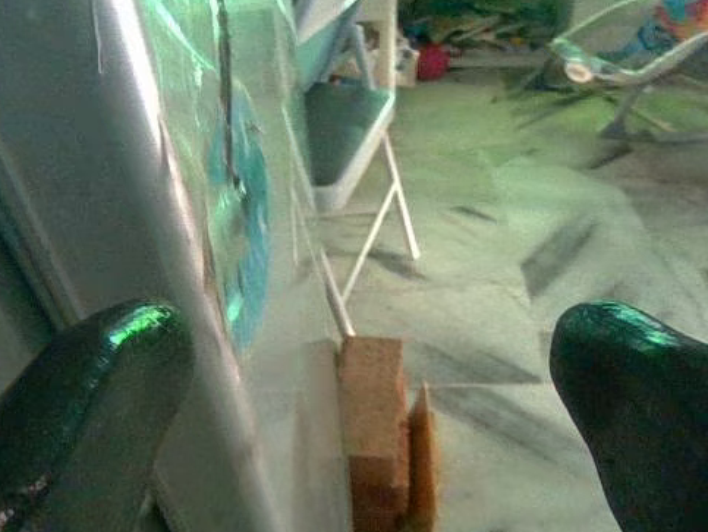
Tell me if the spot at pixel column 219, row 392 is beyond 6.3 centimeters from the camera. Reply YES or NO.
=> YES
